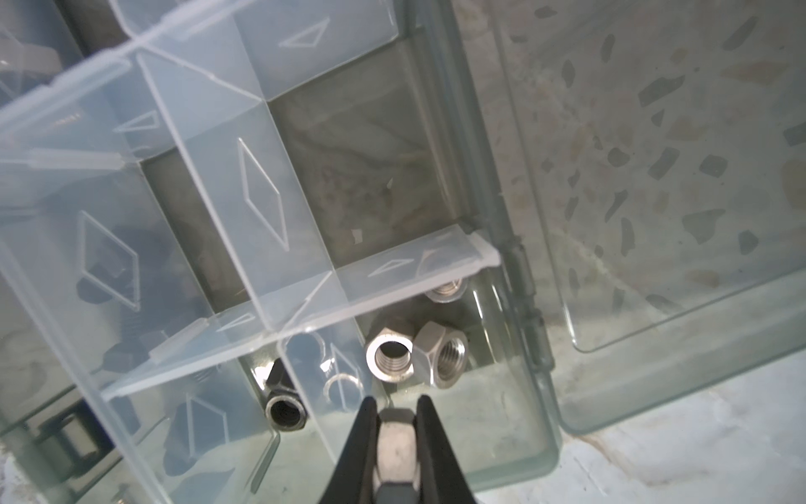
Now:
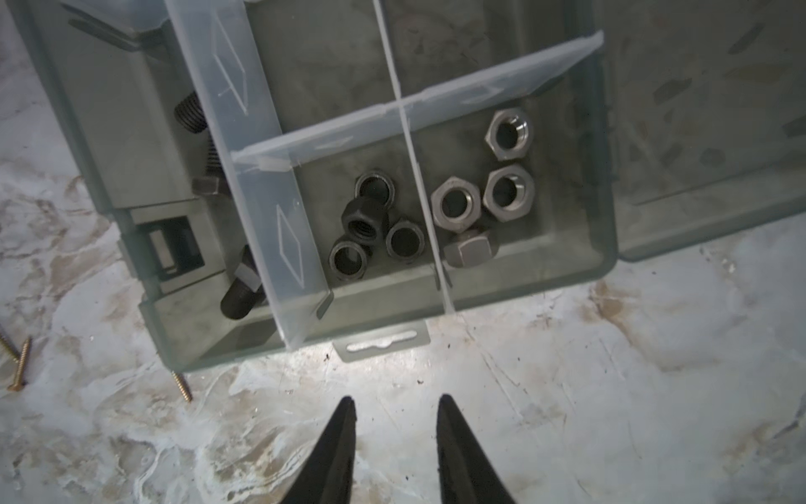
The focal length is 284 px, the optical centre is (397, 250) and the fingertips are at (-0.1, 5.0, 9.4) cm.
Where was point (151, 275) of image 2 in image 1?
[60, 481]
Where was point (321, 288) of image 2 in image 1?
[265, 430]
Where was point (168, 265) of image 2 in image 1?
[88, 452]
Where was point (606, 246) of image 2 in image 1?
[545, 430]
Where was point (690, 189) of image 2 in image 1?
[671, 319]
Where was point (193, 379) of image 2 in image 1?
out of view
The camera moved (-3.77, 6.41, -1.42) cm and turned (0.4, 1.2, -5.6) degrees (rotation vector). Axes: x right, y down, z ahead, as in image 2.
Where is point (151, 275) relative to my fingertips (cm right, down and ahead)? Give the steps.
Match in image 1: (60, 481)
Lens distortion: small
With the camera's turn undone = (60, 481) rotated by (-0.4, -1.2, 5.6) degrees = (21, 455)
Disparity in y = 455 - 275 = 180 px
Pixels from centre = 455 - 250 = 205 px
Depth = (focal length * move down - pixels from centre * move ahead) / disparity = (284 * 6.41 - 205 * (-1.42)) / 180 = (1820.44 - (-291.1)) / 180 = 2111.54 / 180 = 11.7 cm
Right of the camera = (x - centre x) * depth / focal length = (151 - 397) * 11.7 / 284 = -10.1 cm
Down from the camera = (y - centre y) * depth / focal length = (275 - 250) * 11.7 / 284 = 1.0 cm
From the fingertips = (right, down, depth) - fingertips = (-10.1, 1.0, 11.7) - (-0.1, 5.0, 9.4) = (-10.0, -4.0, 2.3) cm
If I closed now, would that point be between the fingertips? no
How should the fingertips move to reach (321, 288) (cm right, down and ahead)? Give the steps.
Match in image 1: (265, 430)
Lens distortion: small
With the camera's turn undone = (265, 430) rotated by (-0.4, -1.2, 5.6) degrees = (240, 420)
Disparity in y = 420 - 288 = 132 px
Pixels from centre = 420 - 250 = 170 px
Depth = (focal length * move down - pixels from centre * move ahead) / disparity = (284 * 6.41 - 170 * (-1.42)) / 132 = (1820.44 - (-241.4)) / 132 = 2061.84 / 132 = 15.6 cm
Right of the camera = (x - centre x) * depth / focal length = (321 - 397) * 15.6 / 284 = -4.2 cm
Down from the camera = (y - centre y) * depth / focal length = (288 - 250) * 15.6 / 284 = 2.1 cm
From the fingertips = (right, down, depth) - fingertips = (-4.2, 2.1, 15.6) - (-0.1, 5.0, 9.4) = (-4.1, -2.9, 6.2) cm
If I closed now, would that point be between the fingertips? no
